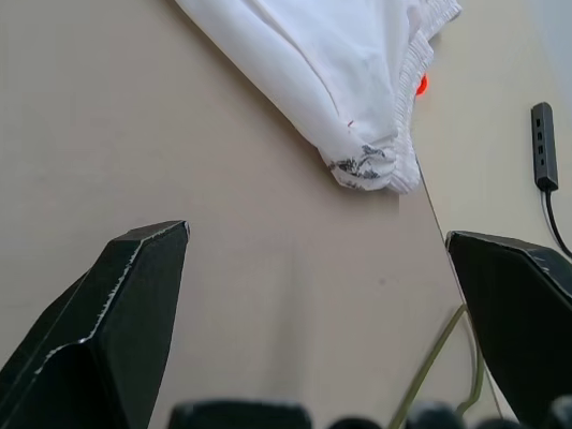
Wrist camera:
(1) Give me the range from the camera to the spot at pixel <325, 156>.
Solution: About 21.8 cm
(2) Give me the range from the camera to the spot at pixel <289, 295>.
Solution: About 20.0 cm
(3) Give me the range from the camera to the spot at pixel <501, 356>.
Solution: About 7.8 cm
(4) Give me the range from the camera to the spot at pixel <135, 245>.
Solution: About 7.5 cm
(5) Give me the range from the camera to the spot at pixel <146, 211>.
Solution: About 17.1 cm
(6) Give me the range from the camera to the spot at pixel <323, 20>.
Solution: About 21.8 cm
